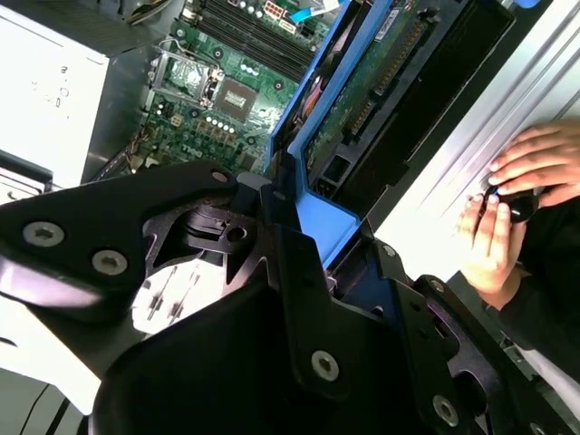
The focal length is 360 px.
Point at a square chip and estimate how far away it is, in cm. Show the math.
Location: (236, 97)
Opposite edges: (220, 91), (251, 107)
Span in the image = √((251 − 220)² + (107 − 91)²) = 35 px
Physical span ≈ 4.0 cm
Depth = focal length × physical span ÷ span in the image = 360 × 4.0 ÷ 35 = 41.1 cm
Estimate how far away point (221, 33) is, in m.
0.379
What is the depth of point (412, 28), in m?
0.117
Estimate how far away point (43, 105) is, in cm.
28.3
